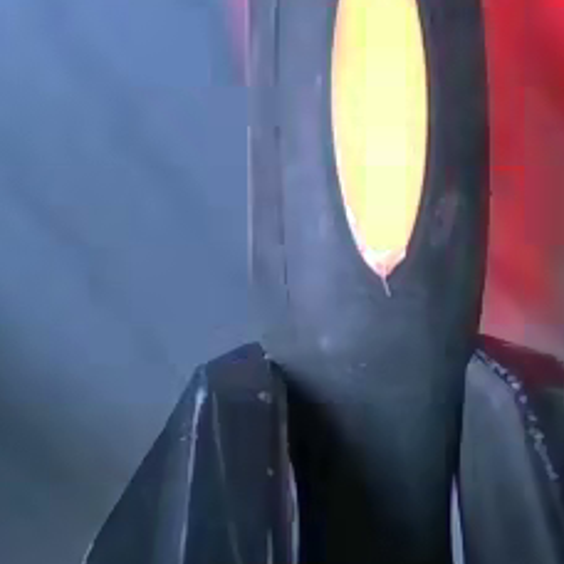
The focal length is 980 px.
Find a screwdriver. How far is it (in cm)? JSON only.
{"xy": [364, 258], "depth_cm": 8.9}
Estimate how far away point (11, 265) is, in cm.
20.4
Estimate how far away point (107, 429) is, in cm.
22.3
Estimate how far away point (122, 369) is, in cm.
21.6
